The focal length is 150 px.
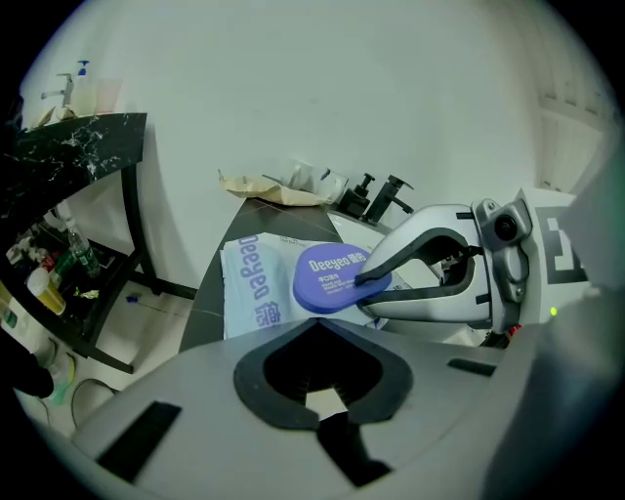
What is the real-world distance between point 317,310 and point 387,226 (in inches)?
24.43

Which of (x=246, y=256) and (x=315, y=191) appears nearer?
(x=246, y=256)

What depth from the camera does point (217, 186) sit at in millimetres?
390

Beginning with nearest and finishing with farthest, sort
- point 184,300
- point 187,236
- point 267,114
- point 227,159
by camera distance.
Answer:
point 267,114 → point 227,159 → point 187,236 → point 184,300

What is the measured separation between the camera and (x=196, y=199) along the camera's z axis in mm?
397

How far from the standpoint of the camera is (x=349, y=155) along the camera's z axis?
1.337ft

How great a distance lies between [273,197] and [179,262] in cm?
62.3

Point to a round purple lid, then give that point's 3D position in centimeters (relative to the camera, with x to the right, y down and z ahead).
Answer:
(330, 277), at (1.5, 2.7, 13.1)

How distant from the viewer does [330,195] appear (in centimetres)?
39.8

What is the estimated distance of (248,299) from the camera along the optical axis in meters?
0.087

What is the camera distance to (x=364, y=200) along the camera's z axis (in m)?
0.452

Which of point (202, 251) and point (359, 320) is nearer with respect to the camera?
point (359, 320)

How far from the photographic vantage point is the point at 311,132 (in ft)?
1.150

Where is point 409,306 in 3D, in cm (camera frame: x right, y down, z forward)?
(6.6, 4.0, 8.8)

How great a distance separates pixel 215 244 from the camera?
1.674ft

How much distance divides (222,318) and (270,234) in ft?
0.261

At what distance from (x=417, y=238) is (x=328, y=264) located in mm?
80

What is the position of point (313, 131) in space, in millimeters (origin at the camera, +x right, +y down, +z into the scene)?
(0, -328, 350)
